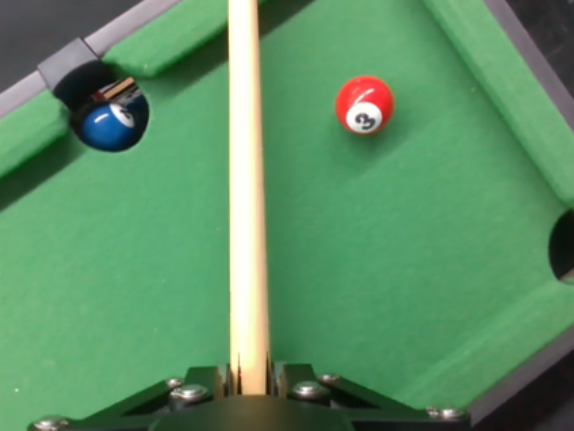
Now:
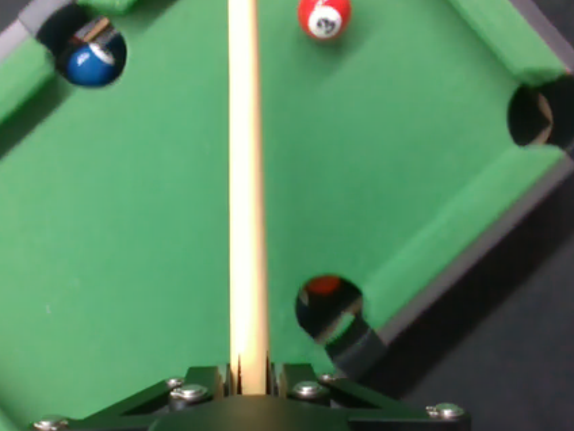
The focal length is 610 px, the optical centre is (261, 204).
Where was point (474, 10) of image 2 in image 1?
[527, 126]
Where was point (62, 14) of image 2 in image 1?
[86, 70]
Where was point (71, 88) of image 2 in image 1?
[82, 148]
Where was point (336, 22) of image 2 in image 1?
[376, 118]
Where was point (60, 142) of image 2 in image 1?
[60, 206]
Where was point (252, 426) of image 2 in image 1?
on the gripper
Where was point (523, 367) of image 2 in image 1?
out of view
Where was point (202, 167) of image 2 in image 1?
[210, 253]
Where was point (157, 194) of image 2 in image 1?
[157, 276]
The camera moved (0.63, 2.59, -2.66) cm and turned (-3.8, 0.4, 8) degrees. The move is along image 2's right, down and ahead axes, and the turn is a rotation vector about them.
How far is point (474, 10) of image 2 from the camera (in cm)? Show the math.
In image 1: (527, 126)
Lens distortion: small
Corrected for the turn = (527, 126) rotated by (3.8, -0.4, -8) degrees = (509, 48)
Shift in y = 48 - 10 = 38 px
Pixels from centre = 48 - 204 = -156 px
Depth = (focal length * move down - pixels from centre * move ahead) / shift = (610 * 2.59 - (-156) * (-2.66)) / 38 = (1579.9 - 414.96) / 38 = 1164.94 / 38 = 30.7 cm
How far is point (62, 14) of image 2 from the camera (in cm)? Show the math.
In image 1: (86, 70)
Lens distortion: small
Corrected for the turn = (86, 70) rotated by (3.8, -0.4, -8) degrees = (58, 53)
Shift in y = 53 - 14 = 39 px
Pixels from centre = 53 - 204 = -151 px
Depth = (focal length * move down - pixels from centre * move ahead) / shift = (610 * 2.59 - (-151) * (-2.66)) / 39 = (1579.9 - 401.66) / 39 = 1178.24 / 39 = 30.2 cm
